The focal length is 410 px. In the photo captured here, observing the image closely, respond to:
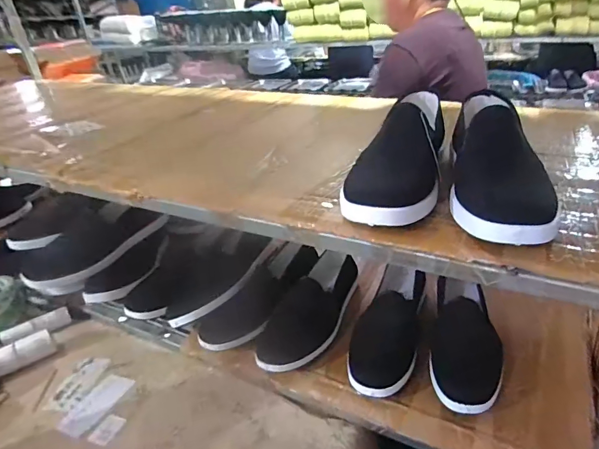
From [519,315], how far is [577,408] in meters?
0.175

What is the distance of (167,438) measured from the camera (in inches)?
23.19

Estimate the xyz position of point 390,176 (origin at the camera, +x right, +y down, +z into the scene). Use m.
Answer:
(0.086, -0.045, 0.372)

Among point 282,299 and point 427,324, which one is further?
point 282,299

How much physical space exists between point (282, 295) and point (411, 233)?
0.345m

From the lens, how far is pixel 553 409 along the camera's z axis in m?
0.494

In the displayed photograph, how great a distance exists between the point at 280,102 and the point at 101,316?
550 millimetres

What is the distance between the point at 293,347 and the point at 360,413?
5.37 inches

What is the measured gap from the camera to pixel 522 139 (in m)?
0.381

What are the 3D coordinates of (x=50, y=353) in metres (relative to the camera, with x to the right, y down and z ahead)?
(-0.413, 0.219, 0.762)

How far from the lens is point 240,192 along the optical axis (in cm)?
51.5

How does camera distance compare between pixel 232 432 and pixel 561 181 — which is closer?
pixel 561 181

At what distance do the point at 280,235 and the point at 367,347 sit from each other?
0.870 feet

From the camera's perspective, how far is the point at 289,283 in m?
0.683

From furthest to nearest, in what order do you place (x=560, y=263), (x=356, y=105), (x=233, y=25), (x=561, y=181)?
1. (x=233, y=25)
2. (x=356, y=105)
3. (x=561, y=181)
4. (x=560, y=263)

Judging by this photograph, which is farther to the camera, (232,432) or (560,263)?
(232,432)

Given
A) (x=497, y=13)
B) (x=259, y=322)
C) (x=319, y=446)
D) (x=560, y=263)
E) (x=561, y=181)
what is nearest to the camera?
(x=560, y=263)

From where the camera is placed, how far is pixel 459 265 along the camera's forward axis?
343 mm

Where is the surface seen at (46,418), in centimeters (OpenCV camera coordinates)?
(-35.4, 27.6, 64.4)

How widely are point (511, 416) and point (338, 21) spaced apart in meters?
2.177

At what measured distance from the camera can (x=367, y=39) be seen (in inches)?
87.02

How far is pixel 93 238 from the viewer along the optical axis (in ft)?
2.800

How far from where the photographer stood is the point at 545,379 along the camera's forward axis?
0.540m
